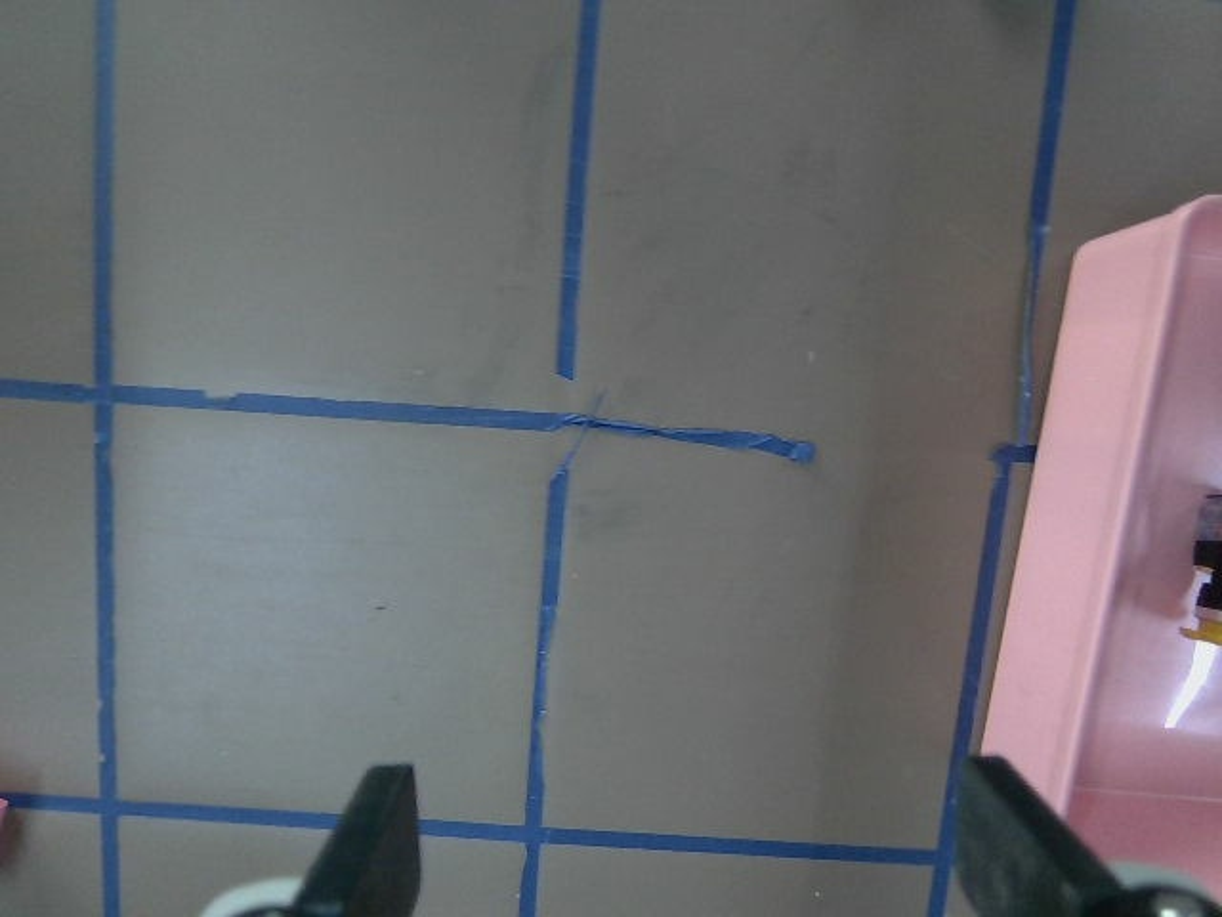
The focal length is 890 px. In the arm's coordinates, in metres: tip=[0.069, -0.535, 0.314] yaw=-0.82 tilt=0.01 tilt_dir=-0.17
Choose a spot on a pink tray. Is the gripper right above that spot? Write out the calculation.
Pink tray: at (1093, 667)
Going straight down, the gripper lands at: (640, 509)
Offset right in the picture ≈ 0.196 m
Offset up in the picture ≈ -0.060 m
Picture right, in the arm's axes = (cos(yaw), sin(yaw)) = (cos(-0.82), sin(-0.82)) = (0.682, -0.731)
Picture up, in the arm's axes = (-sin(yaw), cos(yaw)) = (0.731, 0.682)
Move = offset right · picture right + offset up · picture up = 0.196 · (0.682, -0.731) + (-0.060) · (0.731, 0.682) = (0.090, -0.184) m
Target = tip + move = (0.069, -0.535) + (0.090, -0.184) = (0.159, -0.719) m
Distance to move = √(0.090² + (-0.184)²) = 0.205 m
Lined up (within 0.02 m)? 0.205 ≥ 0.02, so no
